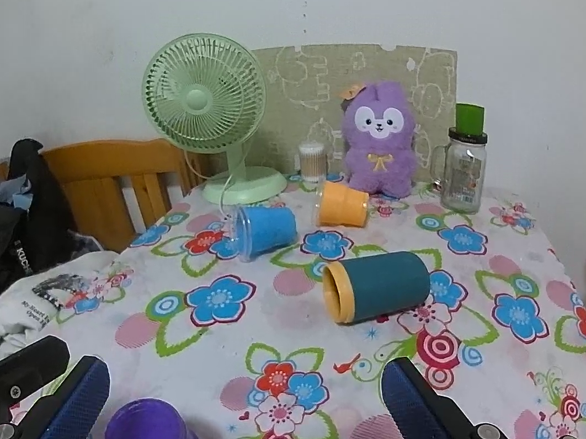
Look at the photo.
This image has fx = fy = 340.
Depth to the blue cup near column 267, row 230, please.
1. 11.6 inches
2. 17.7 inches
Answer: 2. 17.7 inches
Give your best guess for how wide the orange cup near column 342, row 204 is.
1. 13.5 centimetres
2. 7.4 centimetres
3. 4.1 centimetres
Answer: 2. 7.4 centimetres
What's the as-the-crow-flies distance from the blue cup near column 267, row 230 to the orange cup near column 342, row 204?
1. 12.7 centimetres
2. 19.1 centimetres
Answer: 1. 12.7 centimetres
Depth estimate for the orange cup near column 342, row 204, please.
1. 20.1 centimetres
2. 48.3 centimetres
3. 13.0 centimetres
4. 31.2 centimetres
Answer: 2. 48.3 centimetres
